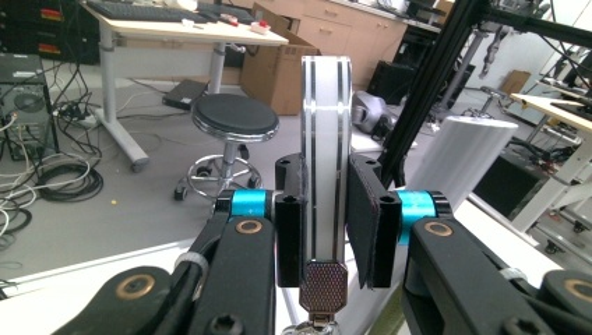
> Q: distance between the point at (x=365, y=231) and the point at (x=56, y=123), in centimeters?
176.5 centimeters
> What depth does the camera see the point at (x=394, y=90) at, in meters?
3.135 meters
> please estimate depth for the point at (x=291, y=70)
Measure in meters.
2.078 meters
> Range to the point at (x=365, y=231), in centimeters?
8.1 centimeters
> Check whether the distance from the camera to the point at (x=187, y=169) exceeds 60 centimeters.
yes
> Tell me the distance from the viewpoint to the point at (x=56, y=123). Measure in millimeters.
1408 millimeters
